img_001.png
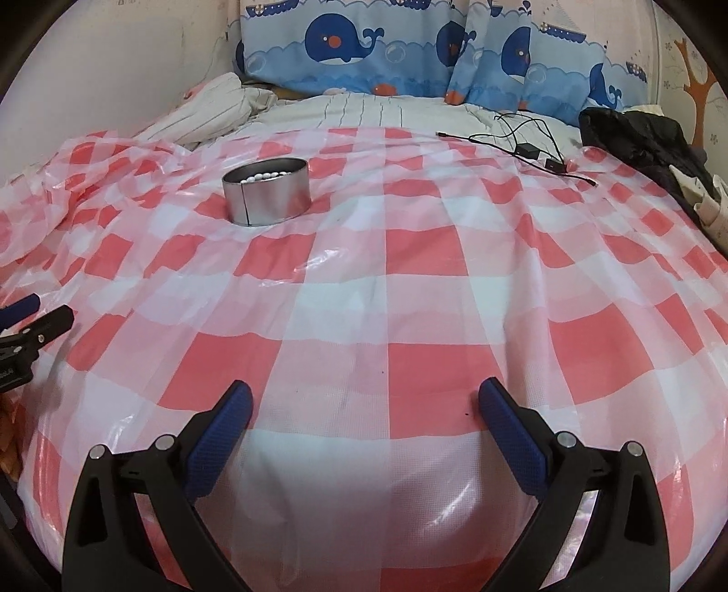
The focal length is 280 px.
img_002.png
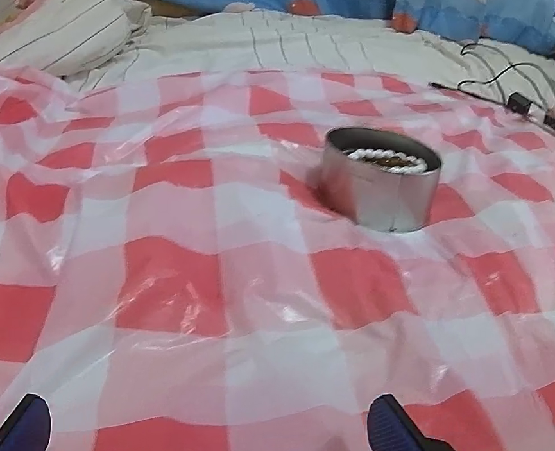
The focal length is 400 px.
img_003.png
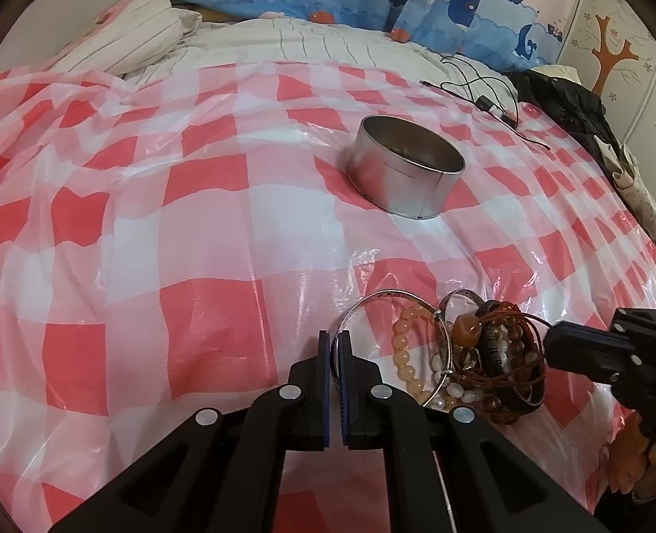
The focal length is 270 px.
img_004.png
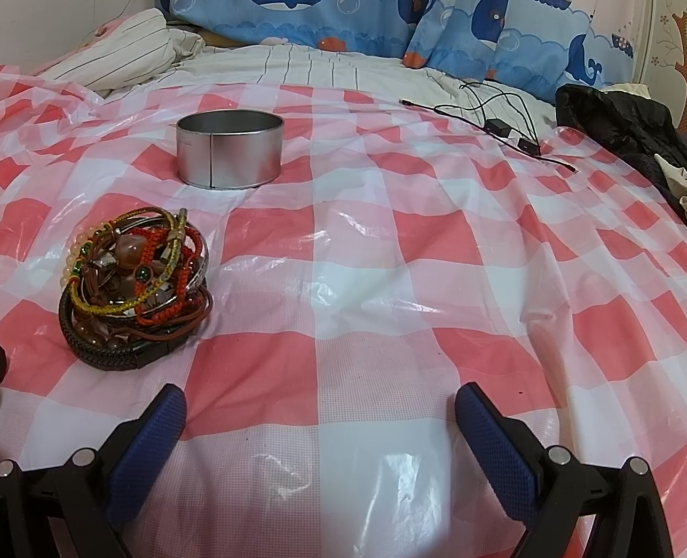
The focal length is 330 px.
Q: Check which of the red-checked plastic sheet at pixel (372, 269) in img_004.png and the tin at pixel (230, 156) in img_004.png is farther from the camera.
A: tin
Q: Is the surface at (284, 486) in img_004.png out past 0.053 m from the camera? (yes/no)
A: Yes
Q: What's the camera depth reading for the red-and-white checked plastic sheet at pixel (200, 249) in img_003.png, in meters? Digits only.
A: 0.128
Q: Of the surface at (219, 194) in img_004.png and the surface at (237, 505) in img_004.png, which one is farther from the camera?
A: surface at (219, 194) in img_004.png
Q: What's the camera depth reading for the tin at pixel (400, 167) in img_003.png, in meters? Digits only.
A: 0.179
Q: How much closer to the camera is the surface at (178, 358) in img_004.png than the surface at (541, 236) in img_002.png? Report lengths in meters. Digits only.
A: 0.149
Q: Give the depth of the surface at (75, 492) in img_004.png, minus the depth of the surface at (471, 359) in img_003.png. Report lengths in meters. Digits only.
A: -0.089
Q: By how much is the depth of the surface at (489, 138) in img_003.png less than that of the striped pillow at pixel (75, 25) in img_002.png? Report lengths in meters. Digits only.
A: 0.253
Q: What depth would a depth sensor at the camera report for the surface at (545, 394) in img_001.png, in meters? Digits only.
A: 0.101
